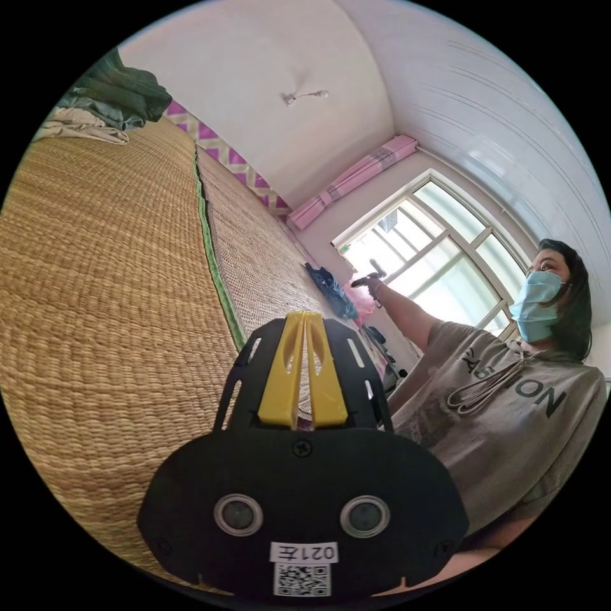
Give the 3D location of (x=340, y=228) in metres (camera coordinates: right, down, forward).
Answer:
(0.442, -1.155, 2.348)

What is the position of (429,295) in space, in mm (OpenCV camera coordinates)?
(1520, -202, 1960)

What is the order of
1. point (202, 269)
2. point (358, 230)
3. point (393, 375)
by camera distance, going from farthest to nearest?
1. point (358, 230)
2. point (393, 375)
3. point (202, 269)

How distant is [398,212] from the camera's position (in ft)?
7.451

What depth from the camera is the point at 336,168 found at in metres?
2.305

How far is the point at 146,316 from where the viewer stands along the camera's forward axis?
0.137 metres

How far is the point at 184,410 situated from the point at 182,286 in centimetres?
16.2

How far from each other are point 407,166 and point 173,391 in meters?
3.388

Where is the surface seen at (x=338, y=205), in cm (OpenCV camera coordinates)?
(45.2, -157.0, 240.1)

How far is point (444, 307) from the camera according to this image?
186.7cm

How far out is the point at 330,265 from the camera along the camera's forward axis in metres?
2.305

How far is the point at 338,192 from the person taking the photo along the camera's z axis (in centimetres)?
230.6

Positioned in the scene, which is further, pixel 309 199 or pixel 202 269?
pixel 309 199

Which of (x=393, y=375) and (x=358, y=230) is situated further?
(x=358, y=230)

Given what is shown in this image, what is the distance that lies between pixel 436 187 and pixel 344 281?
2200 mm

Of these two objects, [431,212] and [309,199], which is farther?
[309,199]

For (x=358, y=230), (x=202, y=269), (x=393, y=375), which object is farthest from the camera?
(x=358, y=230)

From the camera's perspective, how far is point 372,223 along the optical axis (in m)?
2.310

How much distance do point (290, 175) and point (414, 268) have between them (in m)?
2.159

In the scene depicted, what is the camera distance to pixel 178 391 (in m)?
0.126

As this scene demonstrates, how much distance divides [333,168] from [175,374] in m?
3.186

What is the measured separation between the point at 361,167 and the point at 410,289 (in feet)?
6.243

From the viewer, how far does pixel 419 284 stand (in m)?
2.020
